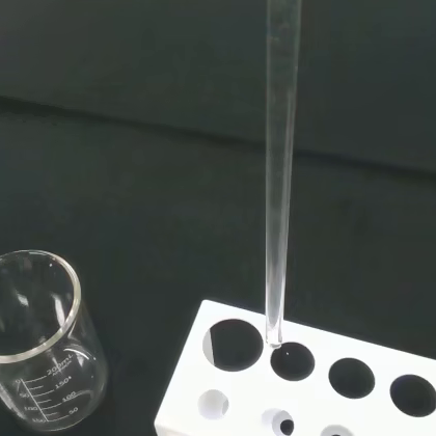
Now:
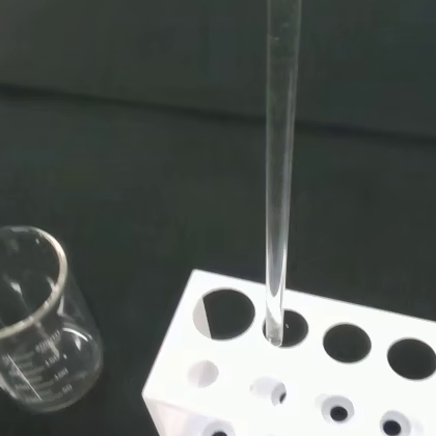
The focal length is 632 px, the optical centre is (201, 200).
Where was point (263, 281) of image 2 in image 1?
[264, 311]
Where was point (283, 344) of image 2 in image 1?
[290, 375]
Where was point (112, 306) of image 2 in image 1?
[116, 327]
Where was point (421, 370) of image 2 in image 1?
[422, 406]
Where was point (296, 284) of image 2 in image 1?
[299, 315]
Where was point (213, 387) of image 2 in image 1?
[224, 419]
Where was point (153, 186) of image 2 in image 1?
[156, 208]
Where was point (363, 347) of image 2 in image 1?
[367, 382]
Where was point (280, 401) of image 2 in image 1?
[284, 431]
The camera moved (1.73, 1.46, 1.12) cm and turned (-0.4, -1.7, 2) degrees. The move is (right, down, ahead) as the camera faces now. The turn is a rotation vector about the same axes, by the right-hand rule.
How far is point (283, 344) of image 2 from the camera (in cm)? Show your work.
Match in image 1: (290, 375)
Lens distortion: small
Corrected for the turn = (290, 375) rotated by (0.4, 1.7, -2) degrees = (315, 368)
Shift in x = 315 − 283 = 32 px
Pixels from centre = 315 − 201 = 114 px
Depth = (focal length × move right − pixels from centre × move ahead) / shift = (632 × 1.73 − 114 × 1.12) / 32 = (1093.36 − 127.68) / 32 = 965.68 / 32 = 30.2 cm
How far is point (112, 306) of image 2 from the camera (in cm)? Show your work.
Match in image 1: (116, 327)
Lens distortion: small
Corrected for the turn = (116, 327) rotated by (0.4, 1.7, -2) degrees = (139, 325)
Shift in x = 139 − 112 = 27 px
Pixels from centre = 139 − 201 = -62 px
Depth = (focal length × move right − pixels from centre × move ahead) / shift = (632 × 1.73 − (-62) × 1.12) / 27 = (1093.36 − (-69.44)) / 27 = 1162.8 / 27 = 43.1 cm
